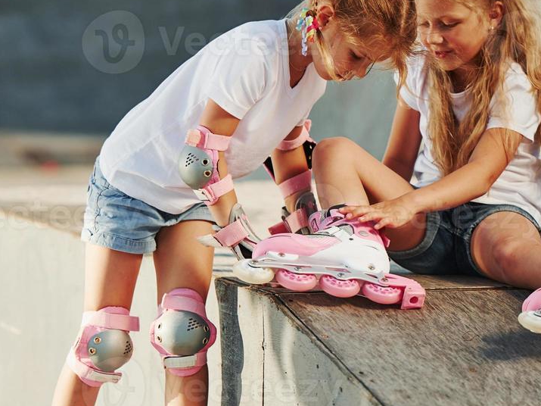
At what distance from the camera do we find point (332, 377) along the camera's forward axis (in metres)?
6.37

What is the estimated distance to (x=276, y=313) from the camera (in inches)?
264

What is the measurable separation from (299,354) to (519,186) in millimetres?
1362

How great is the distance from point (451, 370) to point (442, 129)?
1.38m

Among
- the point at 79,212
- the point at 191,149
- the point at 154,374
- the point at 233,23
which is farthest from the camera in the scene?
the point at 233,23

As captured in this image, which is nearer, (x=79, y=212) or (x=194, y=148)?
(x=194, y=148)

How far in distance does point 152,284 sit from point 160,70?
18157mm

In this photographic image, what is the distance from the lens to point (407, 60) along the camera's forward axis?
795 cm

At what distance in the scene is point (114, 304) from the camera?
7181 millimetres

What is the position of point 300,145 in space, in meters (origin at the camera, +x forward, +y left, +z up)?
(7.57, -0.09, 0.16)

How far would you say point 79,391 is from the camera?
7.22 m

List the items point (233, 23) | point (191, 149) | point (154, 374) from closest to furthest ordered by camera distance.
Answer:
point (191, 149) < point (154, 374) < point (233, 23)

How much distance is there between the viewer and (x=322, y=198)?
7.31m

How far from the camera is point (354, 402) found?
20.4 ft

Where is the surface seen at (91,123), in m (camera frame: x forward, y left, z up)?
(25.01, 1.71, 0.76)

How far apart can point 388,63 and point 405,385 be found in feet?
4.05

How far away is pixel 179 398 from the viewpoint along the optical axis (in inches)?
279

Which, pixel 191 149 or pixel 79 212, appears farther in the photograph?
pixel 79 212

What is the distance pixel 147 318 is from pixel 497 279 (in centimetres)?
114

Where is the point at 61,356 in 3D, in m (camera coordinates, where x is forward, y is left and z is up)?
(8.94, 0.71, -0.52)

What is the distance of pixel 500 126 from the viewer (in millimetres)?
7411

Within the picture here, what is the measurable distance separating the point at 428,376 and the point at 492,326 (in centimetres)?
57

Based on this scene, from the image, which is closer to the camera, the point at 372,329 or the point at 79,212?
the point at 372,329
